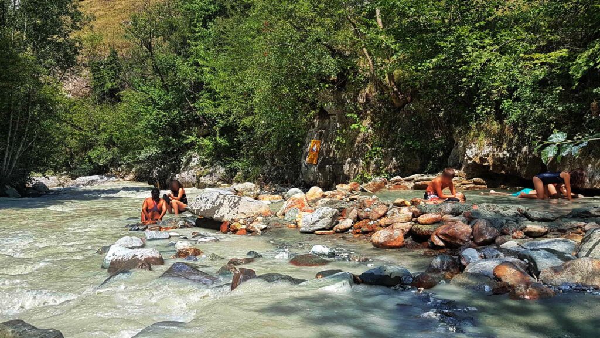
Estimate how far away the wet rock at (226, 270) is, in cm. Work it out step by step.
Edge pixels: (216, 272), (236, 270)
Actual size ≈ 23.5 cm
Size in the image = √((236 - 216)² + (272 - 270)²) = 20 px
Focal length ≈ 370 px
Depth = focal length · actual size / size in the image = 370 · 23.5 / 20 = 434.8 cm
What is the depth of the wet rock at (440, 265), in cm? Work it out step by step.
Edge pixels: (426, 268), (459, 270)
Actual size ≈ 35.7 cm
Size in the image = √((459 - 426)² + (270 - 268)²) = 33 px
Depth = focal length · actual size / size in the image = 370 · 35.7 / 33 = 400.3 cm
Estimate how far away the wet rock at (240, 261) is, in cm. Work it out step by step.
Edge pixels: (227, 261), (253, 261)
Actual size ≈ 33.0 cm
Size in the image = 253 - 227 = 26 px
Depth = focal length · actual size / size in the image = 370 · 33.0 / 26 = 469.6 cm
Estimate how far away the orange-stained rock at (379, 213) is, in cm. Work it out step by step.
Edge pixels: (369, 218), (387, 206)
Actual size ≈ 40.7 cm
Size in the image = √((387 - 369)² + (218 - 206)²) = 22 px
Depth = focal length · actual size / size in the image = 370 · 40.7 / 22 = 684.5 cm
